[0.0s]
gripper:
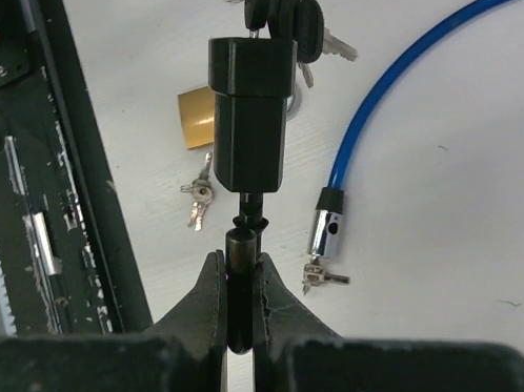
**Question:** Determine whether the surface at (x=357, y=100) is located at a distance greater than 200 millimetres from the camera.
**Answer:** Yes.

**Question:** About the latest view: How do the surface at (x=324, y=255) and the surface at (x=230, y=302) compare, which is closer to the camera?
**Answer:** The surface at (x=230, y=302).

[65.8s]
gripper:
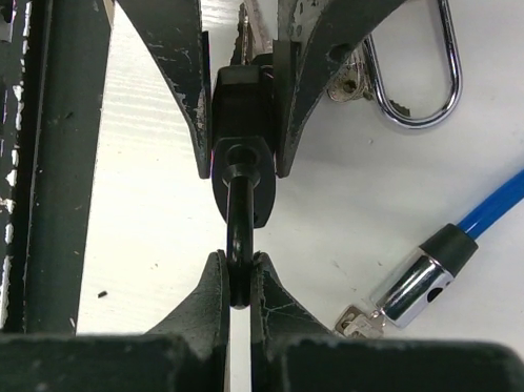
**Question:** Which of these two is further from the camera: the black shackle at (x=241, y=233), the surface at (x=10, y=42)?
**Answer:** The surface at (x=10, y=42).

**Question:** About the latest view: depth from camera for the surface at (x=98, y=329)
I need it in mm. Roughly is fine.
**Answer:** About 246 millimetres.

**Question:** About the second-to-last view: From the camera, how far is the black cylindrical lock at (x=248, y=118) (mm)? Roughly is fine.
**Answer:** About 128 millimetres.

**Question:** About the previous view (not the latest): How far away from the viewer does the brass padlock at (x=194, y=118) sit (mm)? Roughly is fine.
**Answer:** About 393 millimetres.

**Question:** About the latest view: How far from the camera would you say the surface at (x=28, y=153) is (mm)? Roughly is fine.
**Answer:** About 244 millimetres.

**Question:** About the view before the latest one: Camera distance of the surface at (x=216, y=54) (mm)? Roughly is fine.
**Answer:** About 125 millimetres.

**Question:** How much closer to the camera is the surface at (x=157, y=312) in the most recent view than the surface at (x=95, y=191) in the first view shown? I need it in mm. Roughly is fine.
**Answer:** 192 millimetres.

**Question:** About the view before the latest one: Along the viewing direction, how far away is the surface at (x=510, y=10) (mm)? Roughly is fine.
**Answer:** About 358 millimetres.

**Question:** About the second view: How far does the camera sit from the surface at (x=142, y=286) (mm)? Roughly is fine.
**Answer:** About 242 millimetres.

